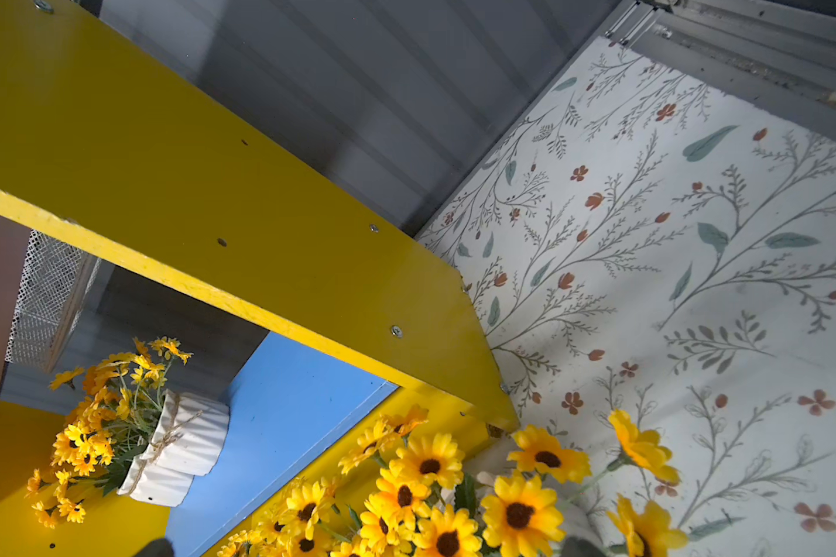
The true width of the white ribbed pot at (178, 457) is 3 in.
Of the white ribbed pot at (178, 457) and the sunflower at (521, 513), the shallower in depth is the sunflower.
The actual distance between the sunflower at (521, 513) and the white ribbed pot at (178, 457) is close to 17 in.
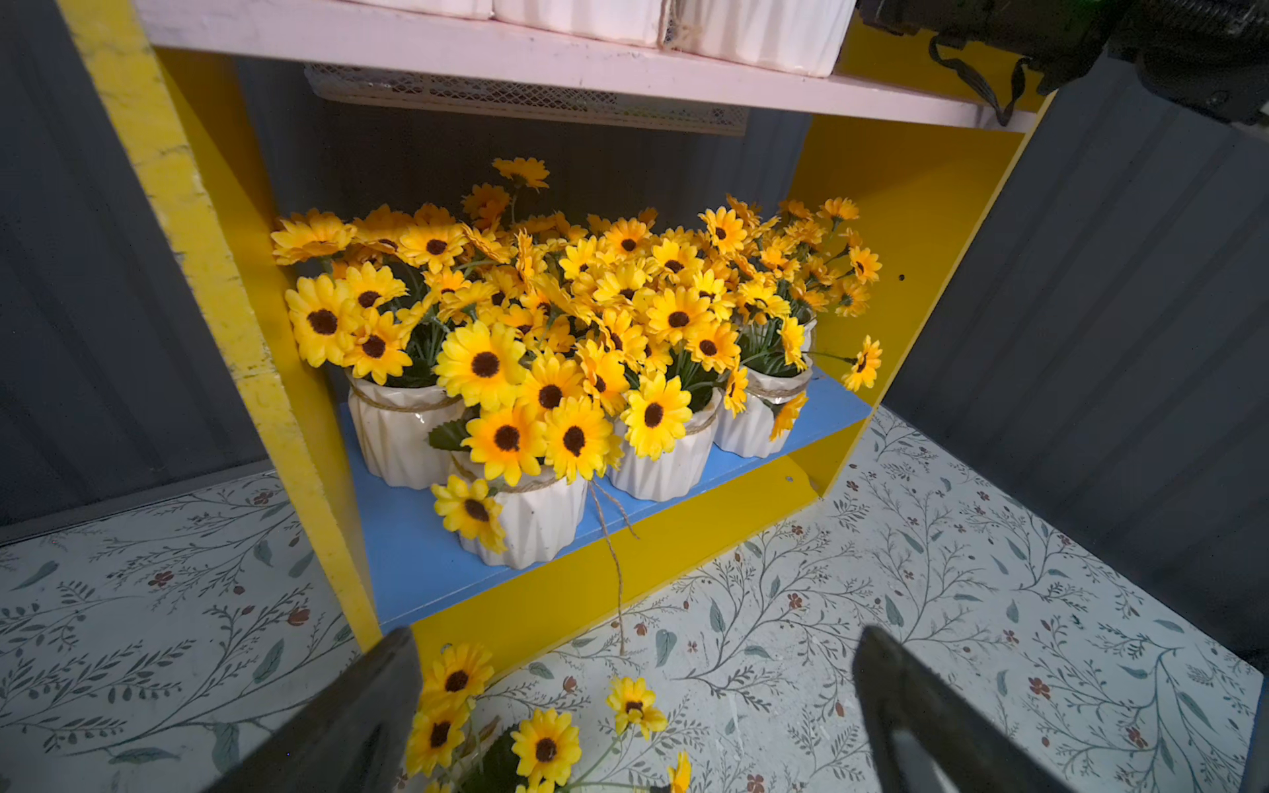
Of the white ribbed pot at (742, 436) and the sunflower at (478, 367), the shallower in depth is the sunflower.
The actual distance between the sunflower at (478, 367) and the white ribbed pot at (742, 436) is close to 10 in.
